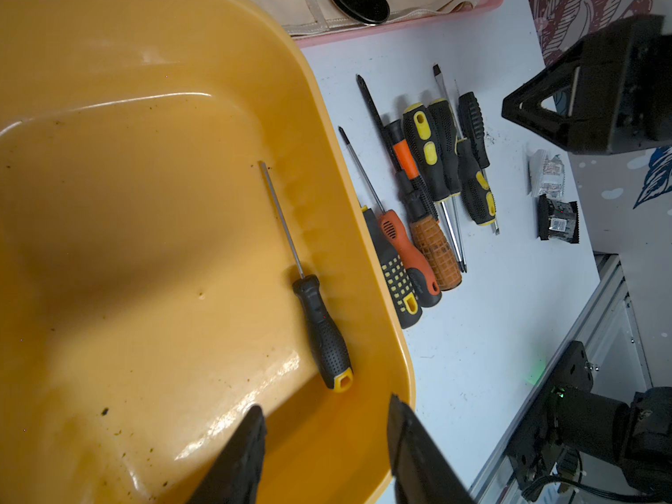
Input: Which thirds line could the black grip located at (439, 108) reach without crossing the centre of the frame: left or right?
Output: Right
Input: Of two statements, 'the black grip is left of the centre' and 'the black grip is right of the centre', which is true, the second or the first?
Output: The second
